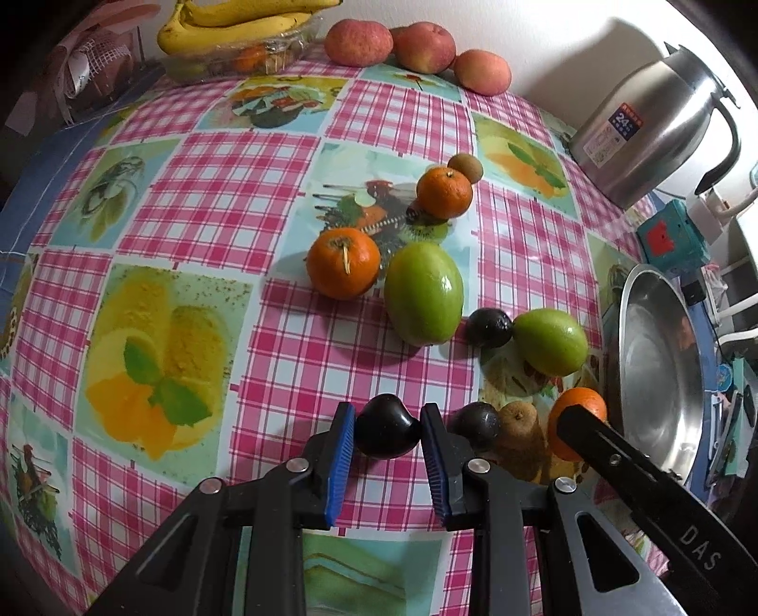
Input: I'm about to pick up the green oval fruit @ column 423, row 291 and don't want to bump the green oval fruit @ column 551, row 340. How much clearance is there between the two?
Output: 4 centimeters.
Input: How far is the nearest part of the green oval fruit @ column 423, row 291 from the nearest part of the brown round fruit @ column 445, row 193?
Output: 4 centimeters.
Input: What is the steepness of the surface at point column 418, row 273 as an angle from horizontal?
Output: 19 degrees.
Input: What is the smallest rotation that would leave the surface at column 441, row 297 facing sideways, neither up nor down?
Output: 74 degrees.
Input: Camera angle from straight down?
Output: 22 degrees.
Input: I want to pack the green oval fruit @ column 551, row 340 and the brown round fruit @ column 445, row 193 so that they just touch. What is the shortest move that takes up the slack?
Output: 7 centimeters.
